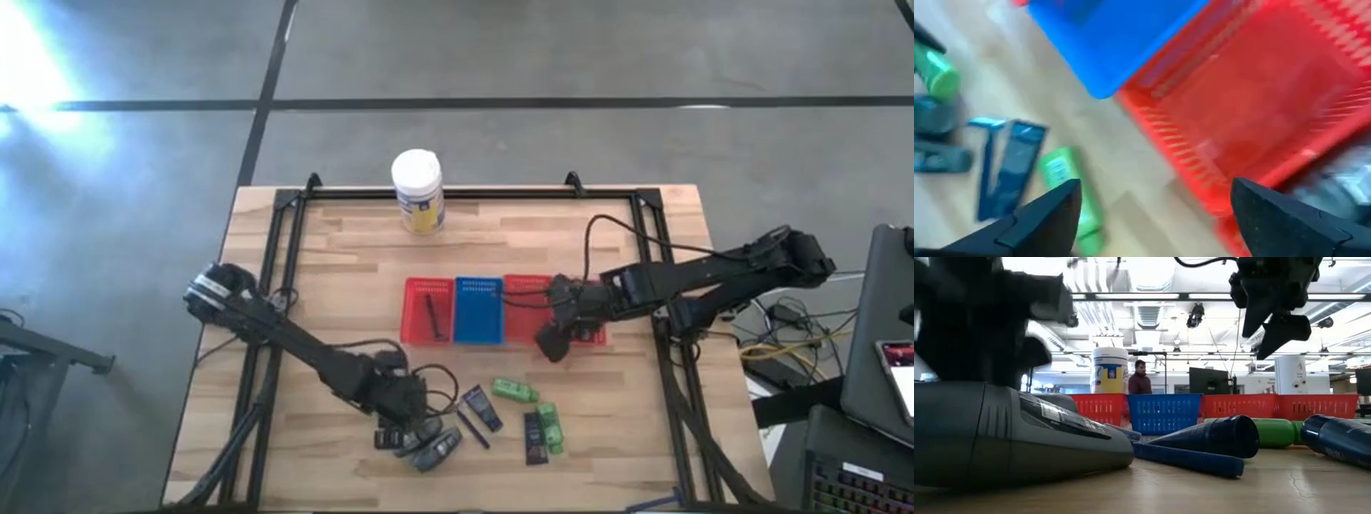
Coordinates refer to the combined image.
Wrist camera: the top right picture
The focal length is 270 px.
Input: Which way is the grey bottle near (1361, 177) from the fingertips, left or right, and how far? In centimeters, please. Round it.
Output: 13 cm right.
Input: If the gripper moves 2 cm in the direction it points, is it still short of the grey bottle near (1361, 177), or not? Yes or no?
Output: Yes.
